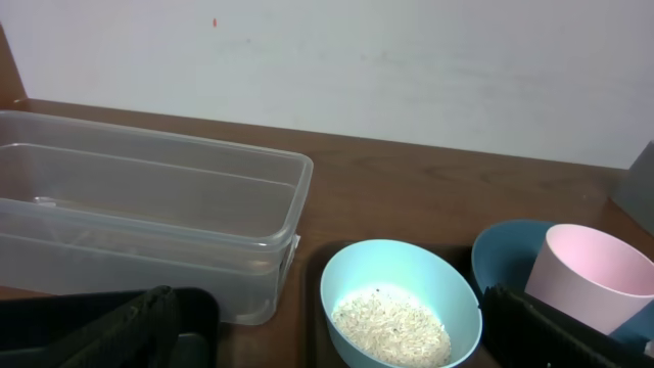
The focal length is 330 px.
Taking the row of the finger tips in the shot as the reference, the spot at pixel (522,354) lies below it.
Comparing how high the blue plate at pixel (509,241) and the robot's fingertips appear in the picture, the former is higher.
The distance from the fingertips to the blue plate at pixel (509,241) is 318 millimeters.
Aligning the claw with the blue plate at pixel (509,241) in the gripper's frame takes 190 millimeters right and 135 millimeters down.
